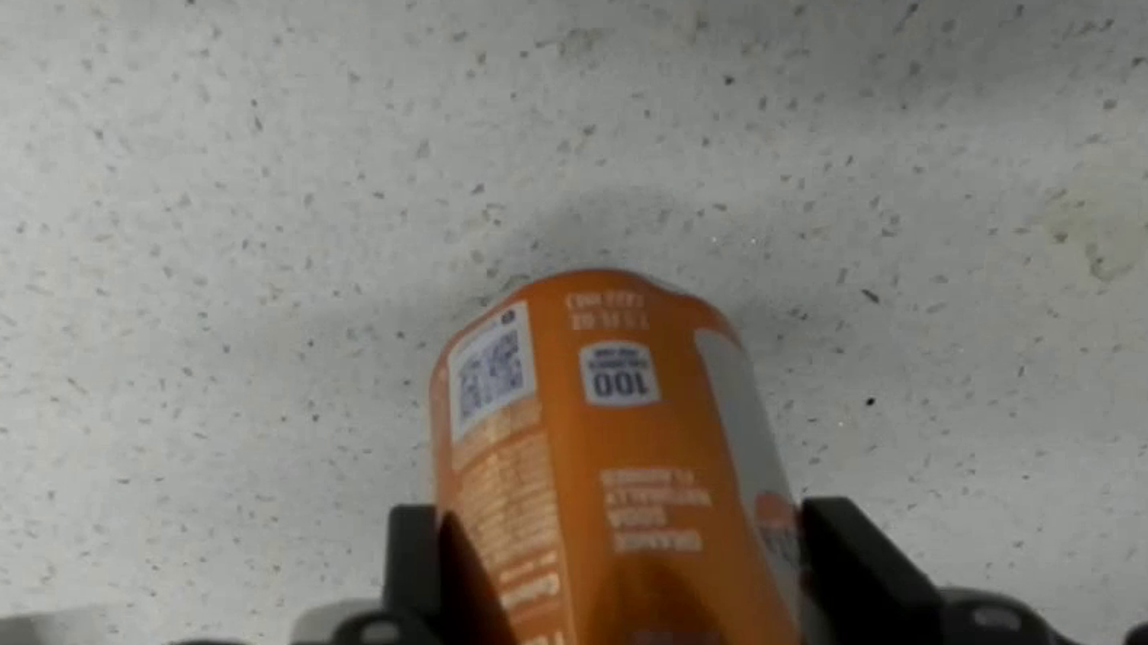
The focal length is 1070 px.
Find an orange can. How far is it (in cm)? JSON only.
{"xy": [637, 516], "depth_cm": 13.6}
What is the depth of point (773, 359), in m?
0.273
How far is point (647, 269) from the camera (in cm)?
25.4
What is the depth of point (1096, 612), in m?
0.349
